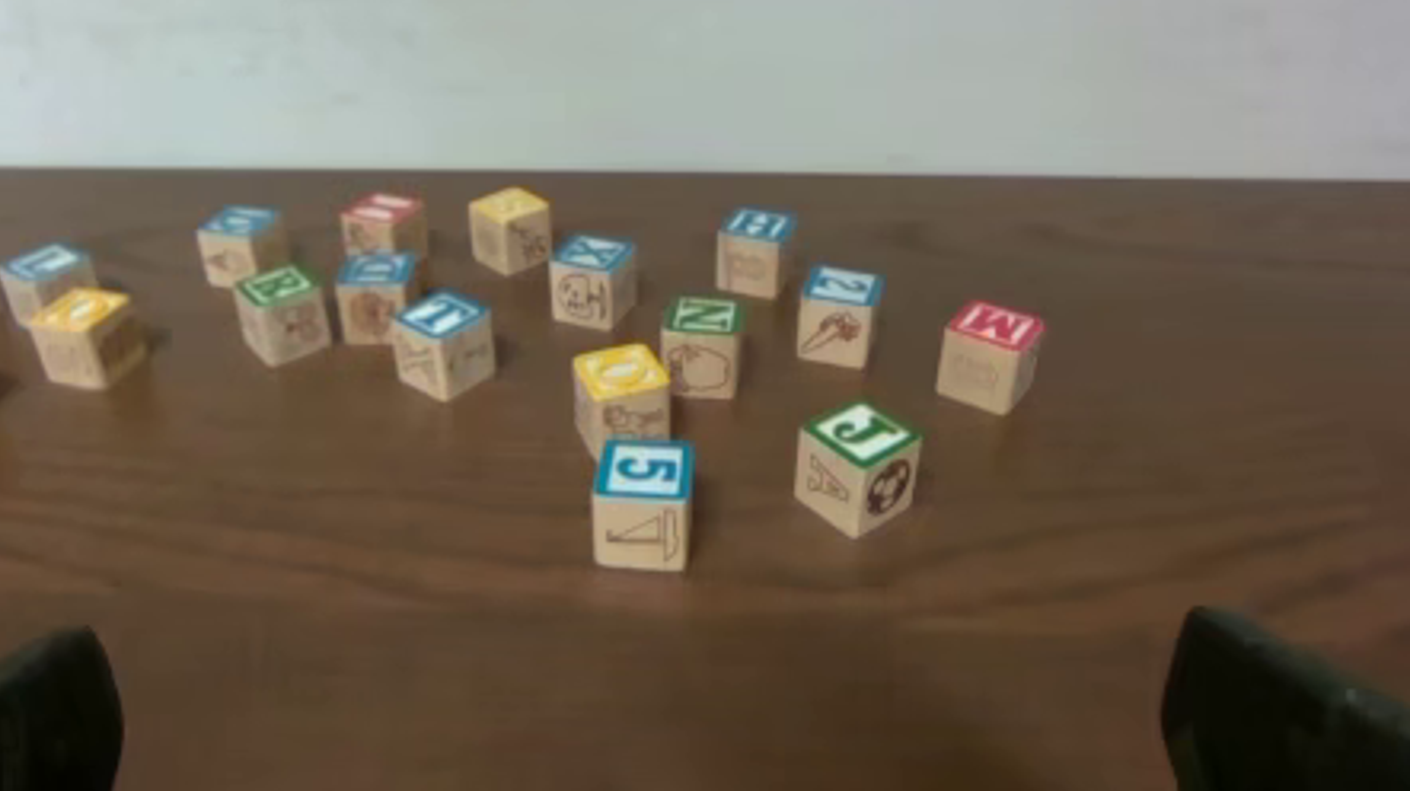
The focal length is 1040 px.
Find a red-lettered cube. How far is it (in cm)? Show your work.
Pixel: (987, 352)
Edges: (971, 407), (1002, 306)
Span in the image = sqrt((1002 - 971)**2 + (407 - 306)**2) = 106 px
Physical span ~ 4.2 cm
Distance = focal length * physical span / span in the image = 1040 * 4.2 / 106 = 41.2 cm
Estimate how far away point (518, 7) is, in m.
0.576
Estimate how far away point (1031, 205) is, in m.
0.573
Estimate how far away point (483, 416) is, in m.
0.414
